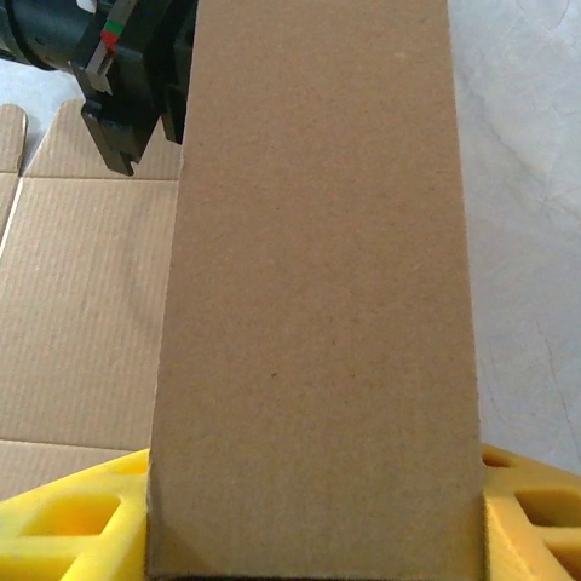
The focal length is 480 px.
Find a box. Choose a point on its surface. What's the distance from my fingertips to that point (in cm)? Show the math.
Where the fingertips would meet: at (313, 471), depth ≈ 9.3 cm
Box: at (317, 444), depth ≈ 6.9 cm
Ahead = object depth − fingertip depth = 6.9 − 9.3 = -2.4 cm
Right of the fingertips ≈ 0.0 cm
Down from the fingertips ≈ -1.3 cm
Distance = √(ahead² + right² + down²) = √((-2.4)² + 0.0² + (-1.3)²) = 2.7 cm
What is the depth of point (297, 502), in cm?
6.7
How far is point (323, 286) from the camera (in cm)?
7.6
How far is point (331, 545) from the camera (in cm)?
6.6
